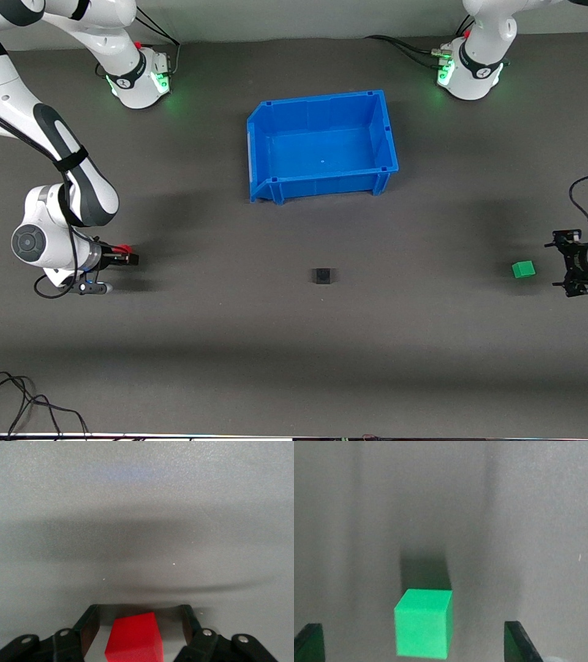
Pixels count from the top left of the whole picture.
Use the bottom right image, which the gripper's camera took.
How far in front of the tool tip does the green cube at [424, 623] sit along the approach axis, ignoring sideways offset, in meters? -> About 0.034 meters
